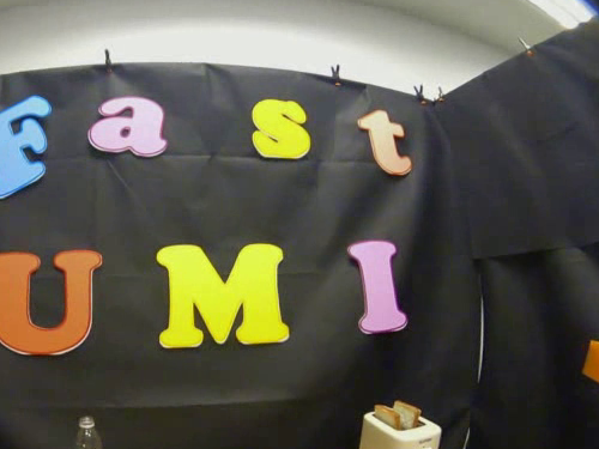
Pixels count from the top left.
(1) Tell me how far into the scene the spot at pixel (308, 252) sits, measured from the camera. In mm, please.
Solution: 1028mm
(2) Depth of the spot at pixel (352, 402) from the viewer? In mm, please.
Solution: 957mm
(3) Depth reading at the spot at pixel (68, 434)? In mm, please.
Solution: 630mm
(4) How far from the spot at pixel (308, 164) is the spot at pixel (68, 434)? In mm, please.
Solution: 1034mm
(5) Checking: how far is the spot at pixel (268, 259) from my camera right now? In mm, please.
Solution: 988mm
(6) How far does the camera sit from the spot at pixel (401, 232)? In mm, please.
Solution: 1111mm
